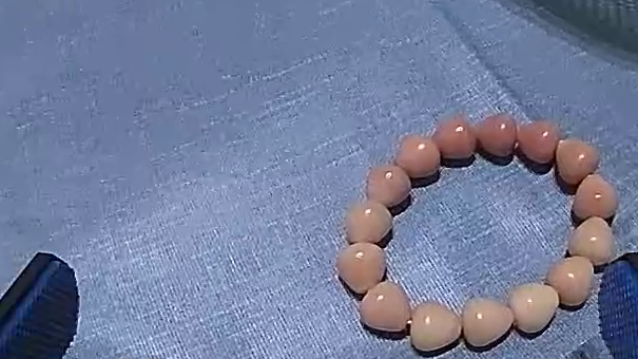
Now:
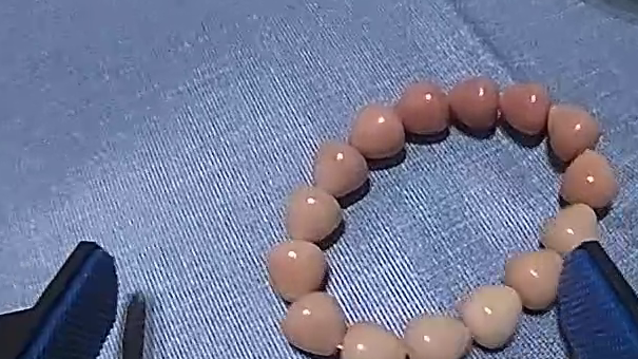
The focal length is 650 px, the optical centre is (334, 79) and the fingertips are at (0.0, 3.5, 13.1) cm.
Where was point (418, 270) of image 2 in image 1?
[452, 267]
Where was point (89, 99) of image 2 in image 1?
[159, 124]
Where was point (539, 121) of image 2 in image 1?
[549, 152]
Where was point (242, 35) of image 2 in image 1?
[295, 72]
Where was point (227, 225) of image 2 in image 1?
[294, 232]
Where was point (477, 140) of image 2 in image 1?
[497, 165]
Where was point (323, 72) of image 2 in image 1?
[369, 107]
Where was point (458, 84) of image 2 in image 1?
[483, 119]
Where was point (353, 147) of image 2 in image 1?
[399, 168]
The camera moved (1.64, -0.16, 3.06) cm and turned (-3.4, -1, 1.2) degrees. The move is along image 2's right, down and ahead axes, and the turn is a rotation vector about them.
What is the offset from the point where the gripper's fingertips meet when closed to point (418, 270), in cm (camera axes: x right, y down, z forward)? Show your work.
Match in image 1: (452, 267)
Lens distortion: too large to triangulate
Depth ≈ 12.8 cm
Right of the camera = (x - centre x) · depth / focal length = (418 - 334) · 12.8 / 650 = 1.7 cm
Down from the camera = (y - centre y) · depth / focal length = (270 - 79) · 12.8 / 650 = 3.8 cm
From the fingertips = (right, down, depth) - fingertips = (1.7, 3.8, 12.8) - (0.0, 3.5, 13.1) = (1.7, 0.3, -0.3) cm
Between the fingers? yes
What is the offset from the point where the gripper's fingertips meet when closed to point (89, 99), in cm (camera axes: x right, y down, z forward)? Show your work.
Match in image 1: (159, 124)
Lens distortion: too large to triangulate
Depth ≈ 16.2 cm
Right of the camera ≈ -6.4 cm
Down from the camera ≈ 0.5 cm
From the fingertips = (right, down, depth) - fingertips = (-6.4, 0.5, 16.2) - (0.0, 3.5, 13.1) = (-6.4, -3.0, 3.1) cm
Between the fingers? no
